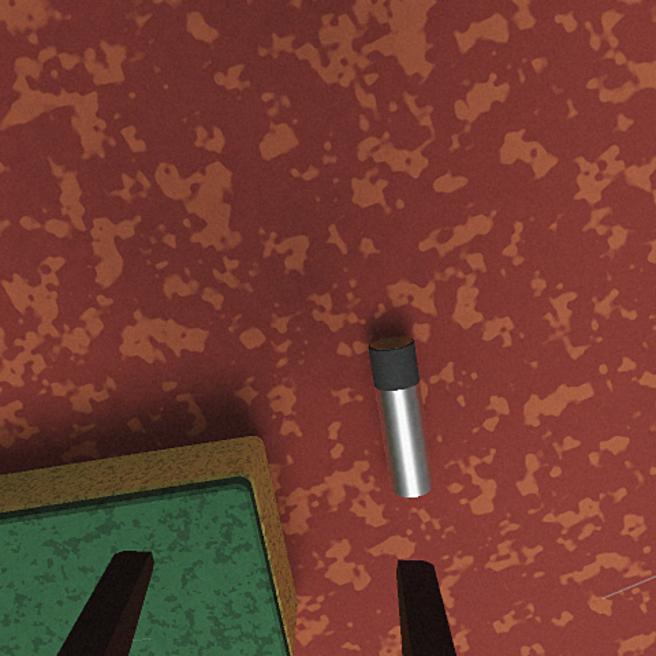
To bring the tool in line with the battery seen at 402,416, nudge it right.
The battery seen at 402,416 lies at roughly 0.153 m from the camera.
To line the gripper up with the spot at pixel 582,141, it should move 0.084 m to the right and 0.063 m up.
